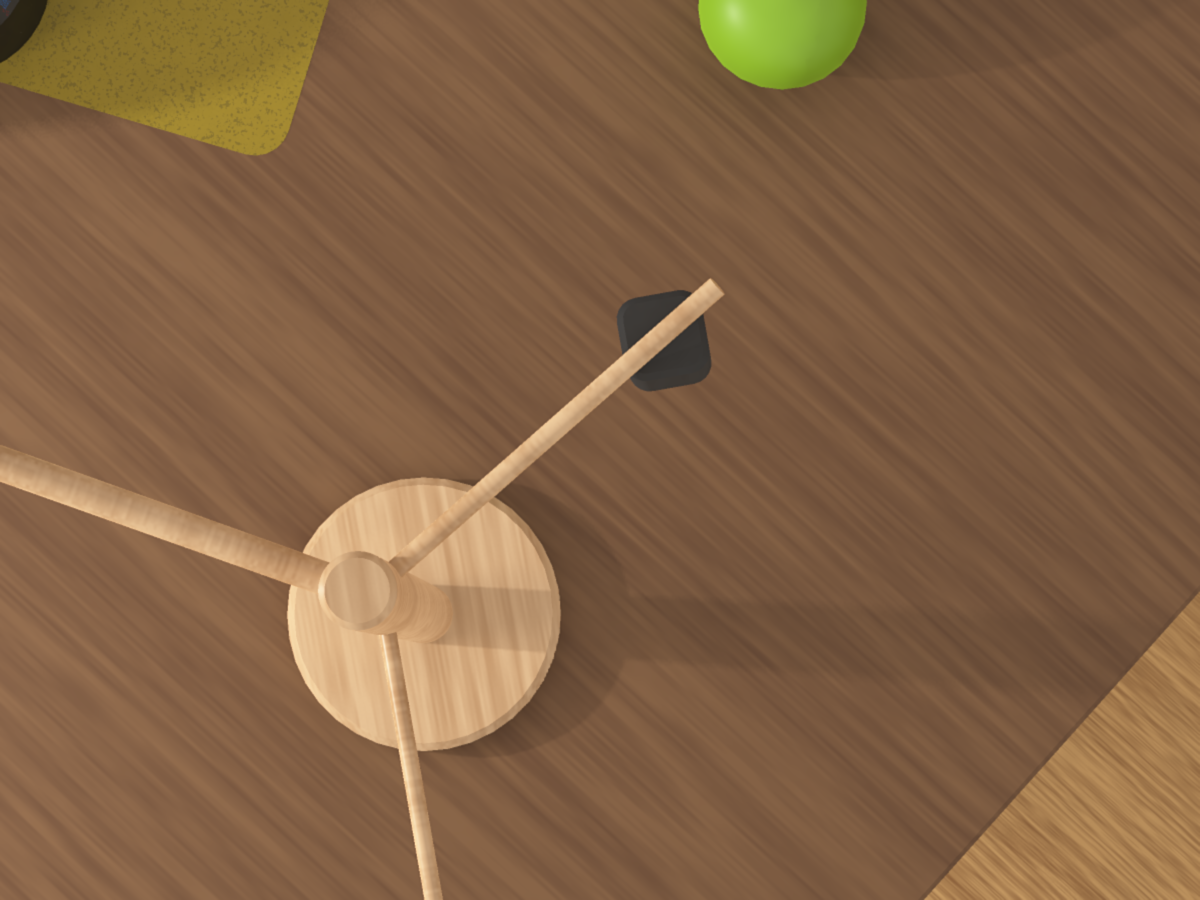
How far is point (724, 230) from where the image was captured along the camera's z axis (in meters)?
1.147

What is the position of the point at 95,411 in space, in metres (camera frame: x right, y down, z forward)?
(-0.199, -0.015, 1.142)

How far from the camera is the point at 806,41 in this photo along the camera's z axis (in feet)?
3.602

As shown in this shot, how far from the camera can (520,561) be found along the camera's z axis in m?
1.123

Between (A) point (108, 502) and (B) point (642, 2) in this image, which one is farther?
(B) point (642, 2)

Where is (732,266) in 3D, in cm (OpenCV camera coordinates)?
(5.2, -7.3, 114.6)

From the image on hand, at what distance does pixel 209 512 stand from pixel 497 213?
164mm

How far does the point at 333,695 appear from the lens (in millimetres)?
1119

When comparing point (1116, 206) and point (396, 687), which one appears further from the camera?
point (1116, 206)

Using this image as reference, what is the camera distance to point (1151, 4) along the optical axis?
1.153 m

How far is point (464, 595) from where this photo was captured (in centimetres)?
112.2

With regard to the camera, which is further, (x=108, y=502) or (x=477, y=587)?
(x=477, y=587)

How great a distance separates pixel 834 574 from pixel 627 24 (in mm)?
234

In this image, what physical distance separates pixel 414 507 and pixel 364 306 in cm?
8.4

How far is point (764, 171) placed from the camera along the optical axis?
114.8 cm

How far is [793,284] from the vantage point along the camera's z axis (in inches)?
45.07

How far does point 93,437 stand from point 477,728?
19.1 cm
